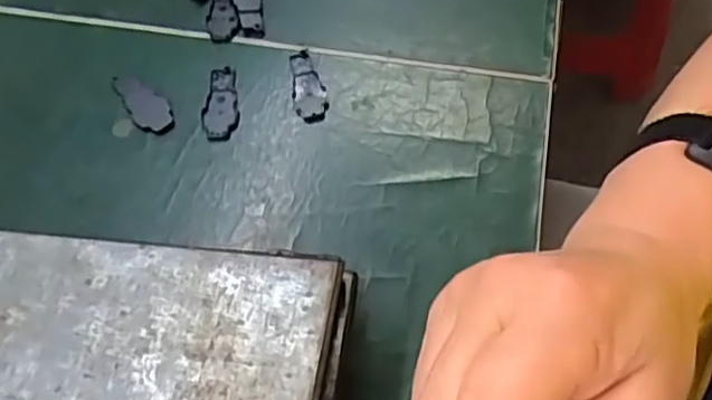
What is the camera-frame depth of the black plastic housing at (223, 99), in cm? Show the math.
Edges: (221, 68), (220, 142)
Real span parallel to the image plane ≈ 3.5 cm
Span in the image = sqrt((221 - 220)^2 + (142 - 68)^2) = 74 px
Focal length ≈ 710 px
Distance from the camera = focal length * real span / span in the image = 710 * 3.5 / 74 = 33.6 cm
